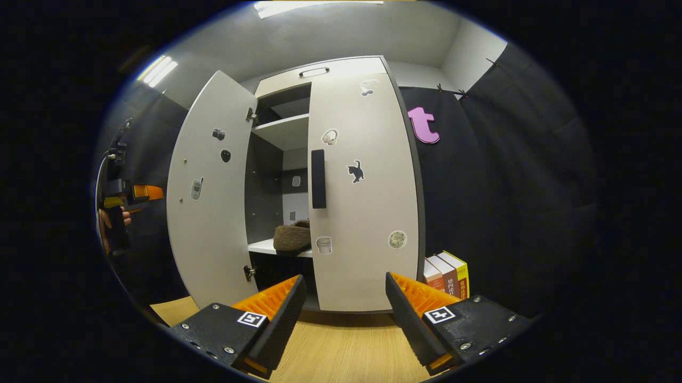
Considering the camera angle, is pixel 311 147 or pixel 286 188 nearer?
pixel 311 147

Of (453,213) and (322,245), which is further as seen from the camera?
(453,213)

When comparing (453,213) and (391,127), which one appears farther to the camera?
(453,213)

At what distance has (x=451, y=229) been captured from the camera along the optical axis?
0.729 meters

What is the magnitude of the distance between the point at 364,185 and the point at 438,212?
58.1 cm

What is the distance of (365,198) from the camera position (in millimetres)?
391

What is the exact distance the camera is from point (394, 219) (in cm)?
37.4

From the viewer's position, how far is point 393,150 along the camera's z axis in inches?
15.29

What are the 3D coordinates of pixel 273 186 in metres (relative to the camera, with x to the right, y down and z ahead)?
(-0.305, -0.044, 0.711)

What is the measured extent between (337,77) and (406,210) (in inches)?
20.70

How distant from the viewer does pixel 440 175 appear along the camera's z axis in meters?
0.779

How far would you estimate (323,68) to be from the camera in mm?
457

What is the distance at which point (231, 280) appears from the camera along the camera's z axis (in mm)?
383

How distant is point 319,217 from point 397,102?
416mm

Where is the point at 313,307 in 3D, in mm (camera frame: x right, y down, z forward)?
(-87, 384, 404)

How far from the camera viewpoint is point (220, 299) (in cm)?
31.0

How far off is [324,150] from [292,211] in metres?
0.481

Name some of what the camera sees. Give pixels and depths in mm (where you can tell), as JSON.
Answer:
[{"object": "white shoe cabinet", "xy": [341, 66]}, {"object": "brown fuzzy shoe", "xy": [293, 237], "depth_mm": 411}]
